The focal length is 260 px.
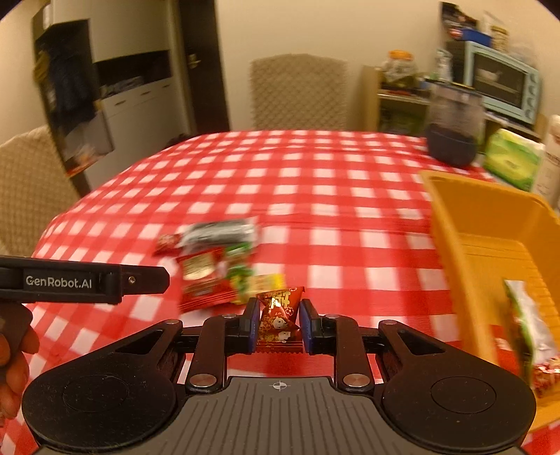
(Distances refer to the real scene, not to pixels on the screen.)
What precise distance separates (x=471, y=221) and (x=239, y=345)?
1.009 feet

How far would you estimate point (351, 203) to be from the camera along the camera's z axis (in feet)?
1.085

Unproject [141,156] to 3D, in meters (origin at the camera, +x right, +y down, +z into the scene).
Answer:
(-1.369, -0.851, 2.259)

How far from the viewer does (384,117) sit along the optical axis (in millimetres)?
1150

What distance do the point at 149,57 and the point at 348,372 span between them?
3192 millimetres

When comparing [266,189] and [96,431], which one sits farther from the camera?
[266,189]

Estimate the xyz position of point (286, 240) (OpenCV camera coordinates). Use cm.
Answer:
(0.8, -0.2, 28.2)

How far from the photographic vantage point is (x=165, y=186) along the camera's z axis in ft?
1.352

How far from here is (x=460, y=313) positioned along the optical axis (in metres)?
0.174

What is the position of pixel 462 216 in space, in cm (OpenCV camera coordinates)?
(22.0, -3.0, 25.7)

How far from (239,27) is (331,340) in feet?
4.894

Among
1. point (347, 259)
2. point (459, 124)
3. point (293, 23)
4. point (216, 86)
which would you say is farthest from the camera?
point (216, 86)

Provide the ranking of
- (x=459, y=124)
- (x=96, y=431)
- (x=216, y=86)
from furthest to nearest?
(x=216, y=86)
(x=459, y=124)
(x=96, y=431)

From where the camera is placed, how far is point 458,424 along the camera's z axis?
3.5 centimetres

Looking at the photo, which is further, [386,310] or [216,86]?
[216,86]

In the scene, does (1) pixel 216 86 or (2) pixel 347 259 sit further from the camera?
(1) pixel 216 86

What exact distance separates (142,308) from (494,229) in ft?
1.362

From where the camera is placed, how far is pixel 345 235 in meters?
0.280

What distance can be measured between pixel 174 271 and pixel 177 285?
0.021 metres

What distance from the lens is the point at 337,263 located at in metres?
0.251

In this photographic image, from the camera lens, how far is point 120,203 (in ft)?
1.255

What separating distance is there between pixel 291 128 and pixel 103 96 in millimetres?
1944

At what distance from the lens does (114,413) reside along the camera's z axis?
3.8 cm
